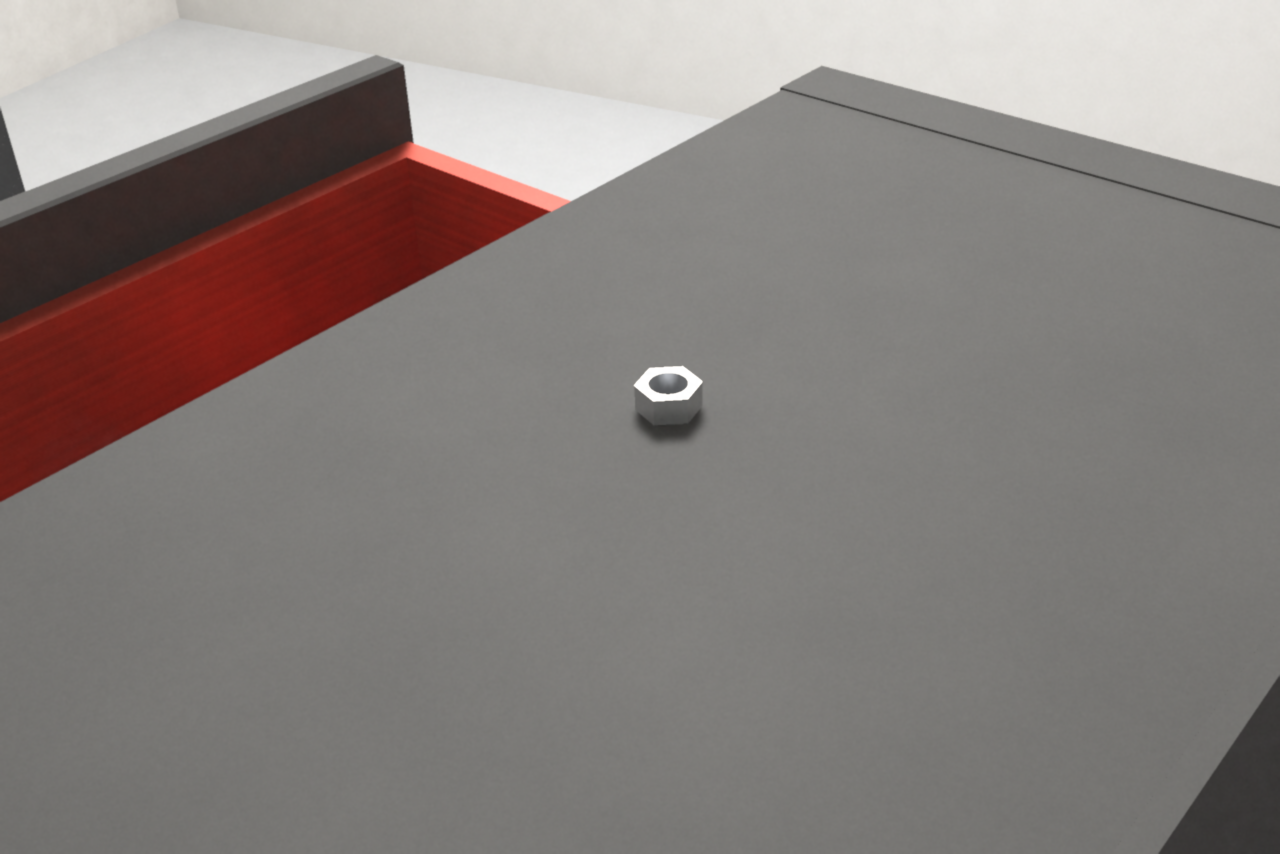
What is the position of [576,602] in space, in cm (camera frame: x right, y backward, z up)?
(-0.9, -20.2, -2.4)

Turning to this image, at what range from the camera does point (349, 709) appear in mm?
187

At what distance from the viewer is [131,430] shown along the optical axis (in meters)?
0.389

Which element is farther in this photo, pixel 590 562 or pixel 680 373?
pixel 680 373

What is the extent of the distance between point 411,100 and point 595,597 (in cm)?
364.1

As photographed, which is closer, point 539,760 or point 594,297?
point 539,760

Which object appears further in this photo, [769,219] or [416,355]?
[769,219]

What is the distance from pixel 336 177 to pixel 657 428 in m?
0.217

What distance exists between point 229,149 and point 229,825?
25.8 cm

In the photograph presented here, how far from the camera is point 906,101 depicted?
1.120 feet

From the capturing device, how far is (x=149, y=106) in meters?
3.714

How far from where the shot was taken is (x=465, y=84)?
377.3cm

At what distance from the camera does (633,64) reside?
3.578 meters

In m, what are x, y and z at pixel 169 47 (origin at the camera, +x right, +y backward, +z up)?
(-1.311, -4.061, 1.057)

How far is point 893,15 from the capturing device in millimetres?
3186

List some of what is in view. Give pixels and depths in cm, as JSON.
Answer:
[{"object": "nut", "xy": [668, 396], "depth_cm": 23.4}]

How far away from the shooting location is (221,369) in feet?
1.329

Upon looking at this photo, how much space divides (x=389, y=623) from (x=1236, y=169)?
10.233 feet
